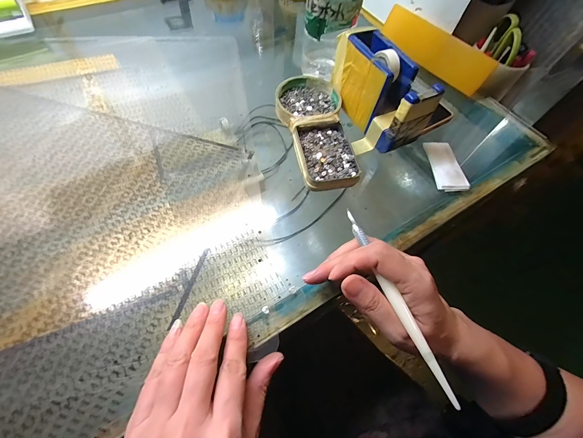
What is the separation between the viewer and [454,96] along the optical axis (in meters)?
0.42

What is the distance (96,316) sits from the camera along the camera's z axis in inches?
8.59

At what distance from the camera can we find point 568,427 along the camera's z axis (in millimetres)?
242

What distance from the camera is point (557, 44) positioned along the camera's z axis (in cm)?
39.5

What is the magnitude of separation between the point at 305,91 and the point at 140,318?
327mm

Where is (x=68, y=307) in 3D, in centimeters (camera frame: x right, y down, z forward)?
(-18.2, 7.2, 22.0)

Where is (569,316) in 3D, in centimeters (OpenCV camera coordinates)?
(130.7, 45.8, 126.8)

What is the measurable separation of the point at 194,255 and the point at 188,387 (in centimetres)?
10.9

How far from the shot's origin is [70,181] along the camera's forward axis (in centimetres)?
28.2

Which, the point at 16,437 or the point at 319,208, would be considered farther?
the point at 319,208

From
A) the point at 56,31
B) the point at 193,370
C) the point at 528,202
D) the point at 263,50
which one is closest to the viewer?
the point at 193,370

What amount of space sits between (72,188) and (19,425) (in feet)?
0.66

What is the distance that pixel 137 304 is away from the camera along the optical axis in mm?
225

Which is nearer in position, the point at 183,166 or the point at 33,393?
the point at 33,393

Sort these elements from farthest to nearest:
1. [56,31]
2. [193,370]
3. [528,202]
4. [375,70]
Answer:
1. [528,202]
2. [56,31]
3. [375,70]
4. [193,370]

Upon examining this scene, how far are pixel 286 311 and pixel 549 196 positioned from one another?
5.434 ft

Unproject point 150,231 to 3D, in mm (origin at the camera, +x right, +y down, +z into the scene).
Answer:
(-135, 12, 259)

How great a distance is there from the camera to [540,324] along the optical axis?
1416 mm

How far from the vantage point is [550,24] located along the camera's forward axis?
393 millimetres

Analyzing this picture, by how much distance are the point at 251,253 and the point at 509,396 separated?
26.6 centimetres

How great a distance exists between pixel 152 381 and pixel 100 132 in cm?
28.2

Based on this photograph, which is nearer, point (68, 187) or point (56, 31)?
point (68, 187)

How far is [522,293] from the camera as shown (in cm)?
139.6
